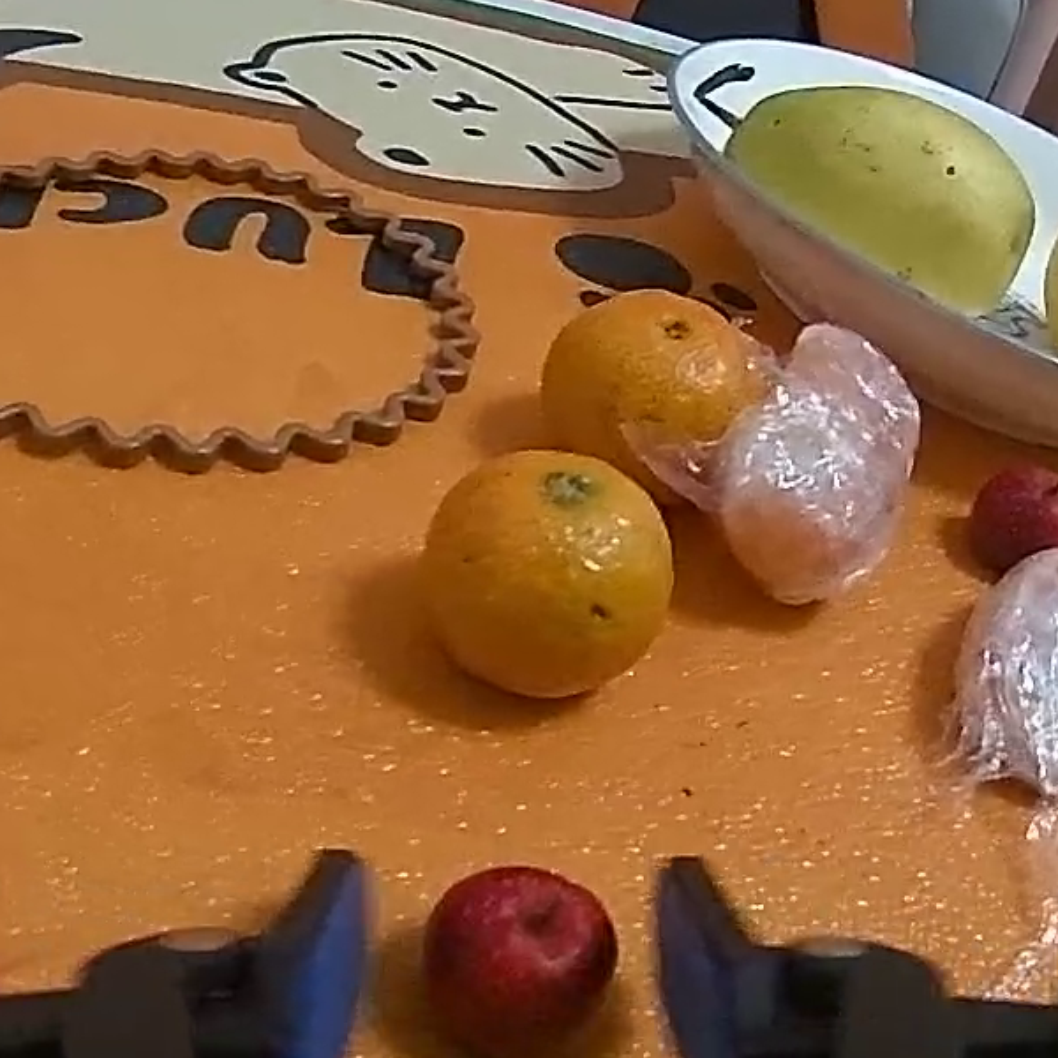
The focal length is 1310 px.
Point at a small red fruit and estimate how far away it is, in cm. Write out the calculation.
Position in the image: (519, 960)
Edge pixels: (425, 926), (598, 1006)
Size in the image = sqrt((598 - 425)^2 + (1006 - 926)^2) = 191 px
Physical size ≈ 2.4 cm
Distance from the camera = focal length * physical size / size in the image = 1310 * 2.4 / 191 = 16.5 cm
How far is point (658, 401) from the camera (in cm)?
23.5
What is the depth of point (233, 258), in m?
0.290
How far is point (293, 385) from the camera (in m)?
0.259
